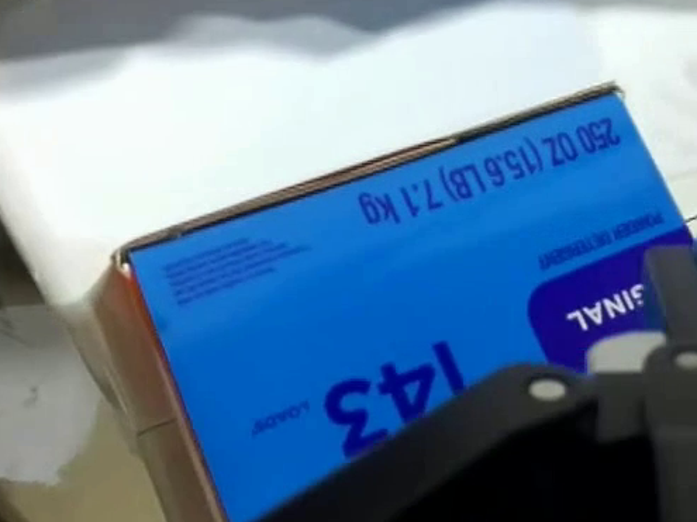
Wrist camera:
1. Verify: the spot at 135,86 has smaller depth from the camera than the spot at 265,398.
yep
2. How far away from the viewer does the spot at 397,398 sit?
279 millimetres
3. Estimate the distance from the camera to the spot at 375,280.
289 millimetres
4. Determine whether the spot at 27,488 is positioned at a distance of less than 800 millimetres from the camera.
nope
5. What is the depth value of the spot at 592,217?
299 millimetres
